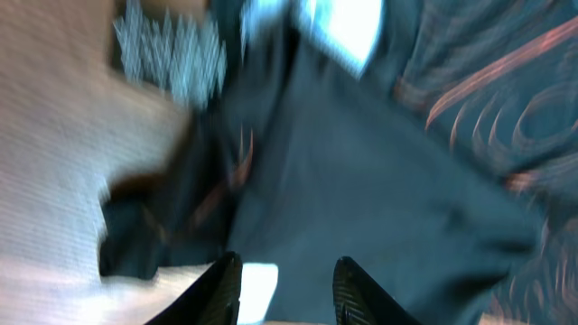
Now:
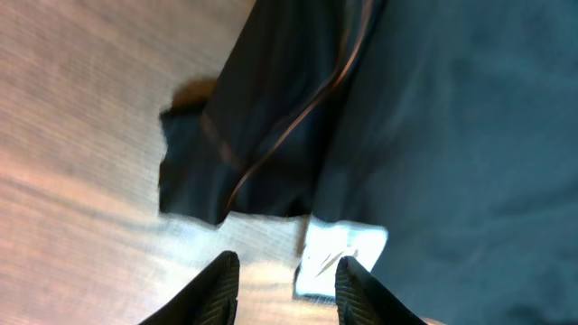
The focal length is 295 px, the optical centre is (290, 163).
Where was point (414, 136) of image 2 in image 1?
[294, 199]
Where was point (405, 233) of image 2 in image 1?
[295, 265]
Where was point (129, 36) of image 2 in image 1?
[72, 139]
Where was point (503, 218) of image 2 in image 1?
[357, 247]
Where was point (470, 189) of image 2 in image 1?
[334, 230]
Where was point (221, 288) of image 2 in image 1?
on the gripper
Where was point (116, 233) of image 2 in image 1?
[38, 299]
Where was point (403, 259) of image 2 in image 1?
[295, 284]
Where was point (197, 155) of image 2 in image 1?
[128, 225]
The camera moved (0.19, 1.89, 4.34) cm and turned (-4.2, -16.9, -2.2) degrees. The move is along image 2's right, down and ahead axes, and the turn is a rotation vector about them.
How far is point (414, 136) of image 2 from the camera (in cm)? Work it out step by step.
Match in image 1: (294, 199)
Lens distortion: small
Without the rotation = (294, 199) rotated by (4.2, 16.9, 2.2) degrees = (383, 180)
Disparity in y = 180 − 136 = 44 px
Pixels from centre = 180 − 163 = 17 px
Depth = (focal length × move down − pixels from centre × move ahead) / disparity = (295 × 1.89 − 17 × 4.34) / 44 = (557.55 − 73.78) / 44 = 483.77 / 44 = 11.0 cm
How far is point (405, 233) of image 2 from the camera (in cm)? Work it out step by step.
Match in image 1: (295, 265)
Lens distortion: small
Without the rotation = (295, 265) rotated by (4.2, 16.9, 2.2) degrees = (380, 247)
Disparity in x = 380 − 405 = -25 px
Pixels from centre = 380 − 290 = 90 px
Depth = (focal length × move right − pixels from centre × move ahead) / disparity = (295 × 0.19 − 90 × 4.34) / (-25) = (56.05 − 390.6) / (-25) = -334.55 / (-25) = 13.4 cm
